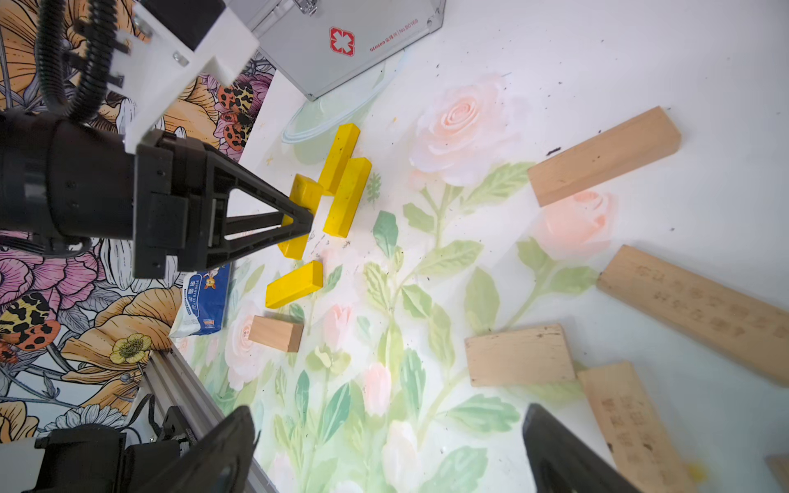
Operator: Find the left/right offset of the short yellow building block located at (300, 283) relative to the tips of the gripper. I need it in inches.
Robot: left: 4.1
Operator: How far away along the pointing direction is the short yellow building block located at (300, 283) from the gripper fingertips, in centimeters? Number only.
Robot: 21.3
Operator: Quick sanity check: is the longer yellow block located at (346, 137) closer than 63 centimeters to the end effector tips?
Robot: yes
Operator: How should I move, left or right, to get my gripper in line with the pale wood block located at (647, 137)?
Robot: right
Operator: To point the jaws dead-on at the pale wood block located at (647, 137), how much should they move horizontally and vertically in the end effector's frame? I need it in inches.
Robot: right: 6.1; up: 2.9
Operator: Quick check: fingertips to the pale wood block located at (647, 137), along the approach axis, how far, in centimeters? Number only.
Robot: 11.5
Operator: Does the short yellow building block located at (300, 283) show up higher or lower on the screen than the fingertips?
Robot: higher
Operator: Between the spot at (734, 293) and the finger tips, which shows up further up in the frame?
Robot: the spot at (734, 293)
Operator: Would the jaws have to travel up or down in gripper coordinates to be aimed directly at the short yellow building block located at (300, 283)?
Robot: down
